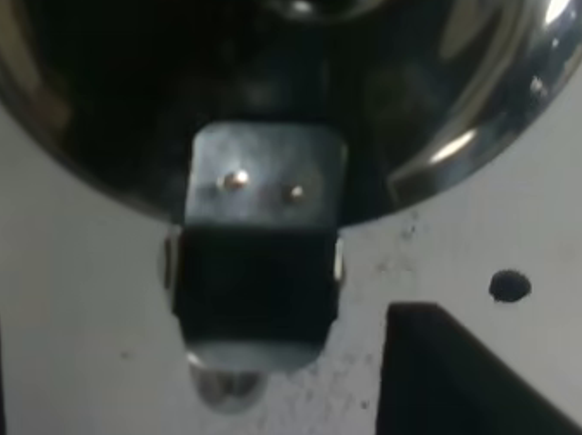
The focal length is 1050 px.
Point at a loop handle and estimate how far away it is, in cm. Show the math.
Position in the image: (259, 271)
Opposite edges: (247, 374), (259, 124)
Apparent size = √((259 − 247)² + (374 − 124)²) = 250 px
Actual size ≈ 2.8 cm
Distance = focal length × actual size / apparent size = 1050 × 2.8 / 250 = 11.8 cm
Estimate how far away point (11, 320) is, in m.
0.22
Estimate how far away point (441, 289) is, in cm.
22.0
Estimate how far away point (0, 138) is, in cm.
21.3
